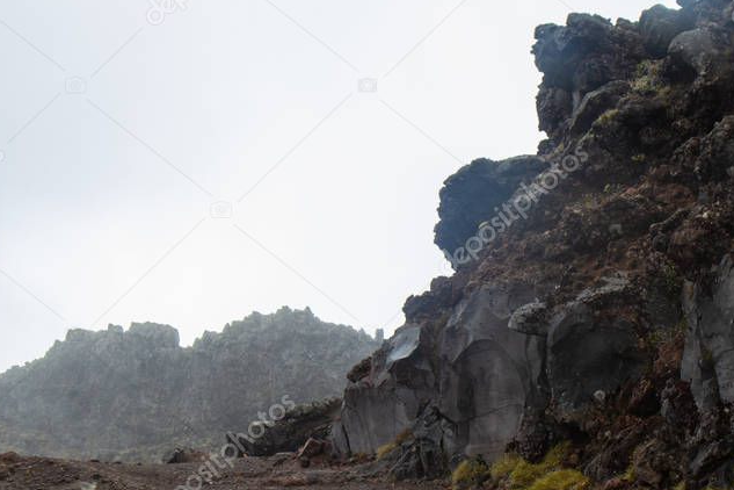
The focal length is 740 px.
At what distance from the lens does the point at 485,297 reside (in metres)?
24.7

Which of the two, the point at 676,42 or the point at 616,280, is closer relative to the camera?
the point at 616,280

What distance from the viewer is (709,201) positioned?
1707cm

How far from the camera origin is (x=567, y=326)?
65.8 feet

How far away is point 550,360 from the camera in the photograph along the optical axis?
2044cm

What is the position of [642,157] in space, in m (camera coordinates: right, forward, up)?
(9.64, 25.00, 3.07)

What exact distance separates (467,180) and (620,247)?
36.9ft

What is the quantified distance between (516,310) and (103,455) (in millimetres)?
70867

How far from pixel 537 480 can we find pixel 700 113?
42.6ft

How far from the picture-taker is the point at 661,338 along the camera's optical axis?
18.3 meters

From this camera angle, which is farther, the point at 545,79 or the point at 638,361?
the point at 545,79

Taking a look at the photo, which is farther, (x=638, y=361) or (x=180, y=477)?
(x=180, y=477)

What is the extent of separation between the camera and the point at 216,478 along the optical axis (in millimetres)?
27654

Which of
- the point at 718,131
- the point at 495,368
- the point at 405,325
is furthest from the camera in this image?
the point at 405,325

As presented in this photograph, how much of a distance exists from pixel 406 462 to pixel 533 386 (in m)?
5.60

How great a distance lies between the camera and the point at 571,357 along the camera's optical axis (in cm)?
2000

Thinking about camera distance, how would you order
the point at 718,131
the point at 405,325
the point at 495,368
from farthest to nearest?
the point at 405,325, the point at 495,368, the point at 718,131

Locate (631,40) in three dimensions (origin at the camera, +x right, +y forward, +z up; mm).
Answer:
(11691, 31851, 9053)

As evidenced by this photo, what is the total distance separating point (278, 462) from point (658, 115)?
22.0m

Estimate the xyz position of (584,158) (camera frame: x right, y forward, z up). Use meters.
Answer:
(8.15, 26.94, 3.23)

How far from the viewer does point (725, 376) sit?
14.5 meters

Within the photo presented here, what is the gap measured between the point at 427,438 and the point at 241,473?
887 cm

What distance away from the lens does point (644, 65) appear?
1162 inches
